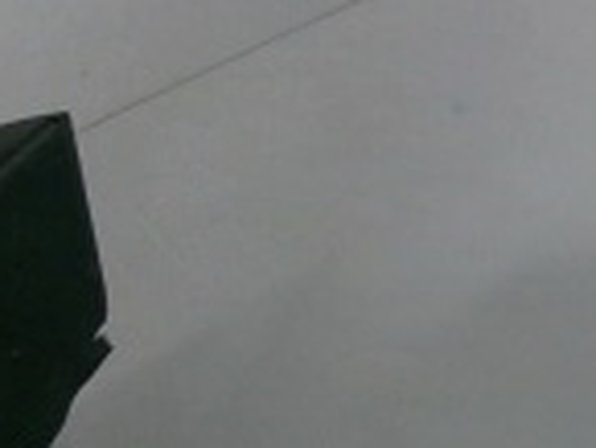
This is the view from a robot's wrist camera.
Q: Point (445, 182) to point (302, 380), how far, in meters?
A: 0.035 m.
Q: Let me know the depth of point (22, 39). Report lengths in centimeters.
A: 14.6 cm.
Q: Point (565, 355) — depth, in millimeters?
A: 120 mm.
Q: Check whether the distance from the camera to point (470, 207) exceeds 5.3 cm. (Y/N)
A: Y.
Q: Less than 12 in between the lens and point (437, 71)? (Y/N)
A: Y.
